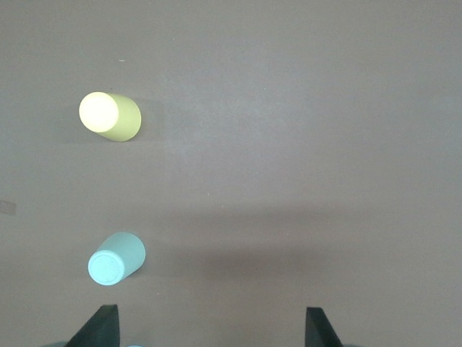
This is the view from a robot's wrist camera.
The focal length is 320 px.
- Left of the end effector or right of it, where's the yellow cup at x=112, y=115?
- Left.
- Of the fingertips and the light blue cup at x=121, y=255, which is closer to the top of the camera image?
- The light blue cup at x=121, y=255.
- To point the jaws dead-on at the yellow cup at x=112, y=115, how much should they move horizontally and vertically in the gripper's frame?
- 16.3 centimetres left; 14.3 centimetres up.
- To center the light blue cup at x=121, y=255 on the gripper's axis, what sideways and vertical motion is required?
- 16.5 centimetres left; 6.6 centimetres down.
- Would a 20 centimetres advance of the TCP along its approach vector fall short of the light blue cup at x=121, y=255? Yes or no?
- Yes.
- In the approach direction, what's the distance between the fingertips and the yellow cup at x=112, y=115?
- ~30.4 centimetres.
